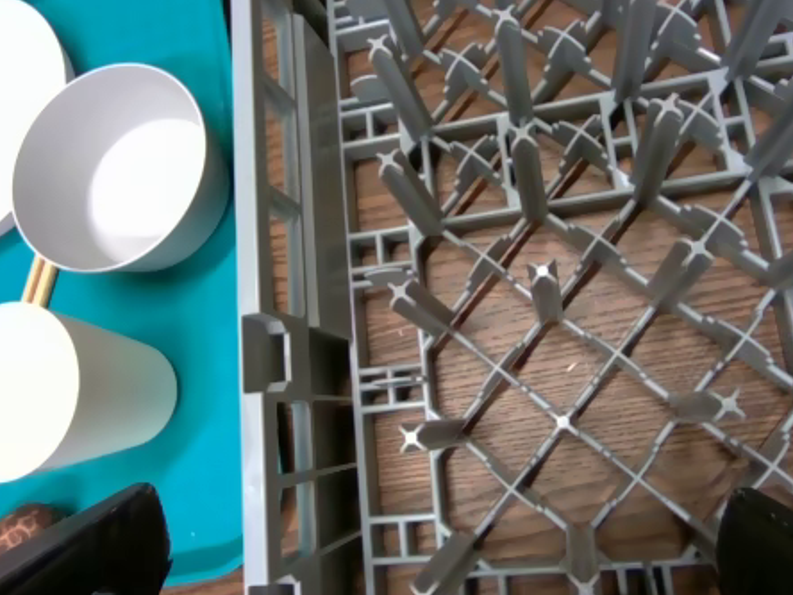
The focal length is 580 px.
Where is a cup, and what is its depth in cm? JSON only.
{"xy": [34, 397], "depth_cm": 24.9}
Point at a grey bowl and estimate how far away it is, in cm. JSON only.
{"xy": [115, 165], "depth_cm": 35.3}
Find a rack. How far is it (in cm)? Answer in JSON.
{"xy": [588, 308], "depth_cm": 28.1}
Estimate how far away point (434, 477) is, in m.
0.273
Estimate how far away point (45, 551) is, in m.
0.069
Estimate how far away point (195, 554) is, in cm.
30.4
